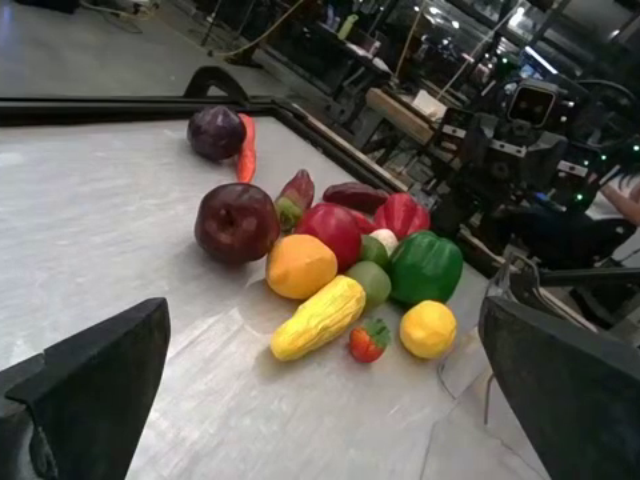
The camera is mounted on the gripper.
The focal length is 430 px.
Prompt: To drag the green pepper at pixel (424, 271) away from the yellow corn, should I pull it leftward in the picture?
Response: No.

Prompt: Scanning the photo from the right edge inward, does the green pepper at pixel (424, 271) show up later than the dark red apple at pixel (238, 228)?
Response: No.

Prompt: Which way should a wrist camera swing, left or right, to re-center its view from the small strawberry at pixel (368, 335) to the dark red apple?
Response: Left.

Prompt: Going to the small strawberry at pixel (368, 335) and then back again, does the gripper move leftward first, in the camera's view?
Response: No.

